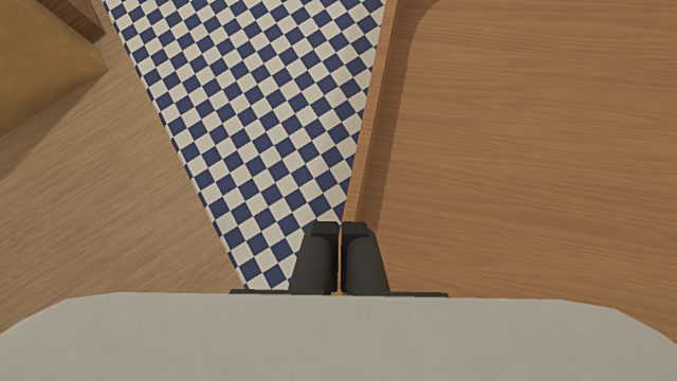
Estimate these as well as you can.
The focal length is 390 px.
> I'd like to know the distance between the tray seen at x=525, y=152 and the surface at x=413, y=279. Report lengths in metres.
about 0.093 m
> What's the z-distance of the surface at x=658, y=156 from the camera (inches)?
about 8.1 in
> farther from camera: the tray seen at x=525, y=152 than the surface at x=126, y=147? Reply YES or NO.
NO
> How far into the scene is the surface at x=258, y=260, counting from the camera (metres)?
about 0.228 m
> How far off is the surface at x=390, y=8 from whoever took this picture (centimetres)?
about 23.1 cm
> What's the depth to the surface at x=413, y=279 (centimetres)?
about 21.0 cm
